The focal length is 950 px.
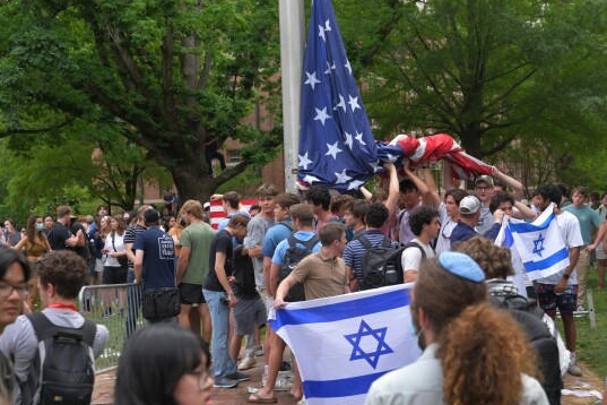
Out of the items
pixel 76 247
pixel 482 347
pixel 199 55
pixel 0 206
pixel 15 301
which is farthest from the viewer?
pixel 0 206

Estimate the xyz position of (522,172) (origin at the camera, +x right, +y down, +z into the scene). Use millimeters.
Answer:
(11664, -1591, 50202)

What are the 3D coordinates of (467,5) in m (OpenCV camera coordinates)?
(4.61, -5.55, 26.47)

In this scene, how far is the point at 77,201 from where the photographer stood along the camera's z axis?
182ft

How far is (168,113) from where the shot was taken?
84.7 ft

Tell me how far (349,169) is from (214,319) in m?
2.53

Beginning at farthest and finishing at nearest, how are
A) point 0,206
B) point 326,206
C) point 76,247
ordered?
point 0,206 > point 76,247 > point 326,206

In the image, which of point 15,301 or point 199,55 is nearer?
point 15,301

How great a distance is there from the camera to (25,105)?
78.0 ft

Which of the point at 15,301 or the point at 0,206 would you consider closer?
the point at 15,301

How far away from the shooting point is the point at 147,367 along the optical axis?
9.79 ft

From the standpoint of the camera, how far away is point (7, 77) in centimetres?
2136

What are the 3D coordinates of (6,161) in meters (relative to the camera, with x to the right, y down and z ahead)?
(-14.49, -2.02, 46.89)

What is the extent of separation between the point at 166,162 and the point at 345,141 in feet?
47.0

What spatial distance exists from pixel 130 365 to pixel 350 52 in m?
22.7

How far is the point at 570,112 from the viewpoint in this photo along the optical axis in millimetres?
26755

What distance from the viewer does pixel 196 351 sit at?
3.05 m

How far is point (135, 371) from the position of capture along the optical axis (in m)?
3.00

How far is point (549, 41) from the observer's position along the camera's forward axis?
25449 millimetres

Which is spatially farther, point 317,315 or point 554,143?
point 554,143

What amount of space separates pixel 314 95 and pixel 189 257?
2.68 metres

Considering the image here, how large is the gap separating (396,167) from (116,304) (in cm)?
405

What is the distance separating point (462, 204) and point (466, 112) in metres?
18.9
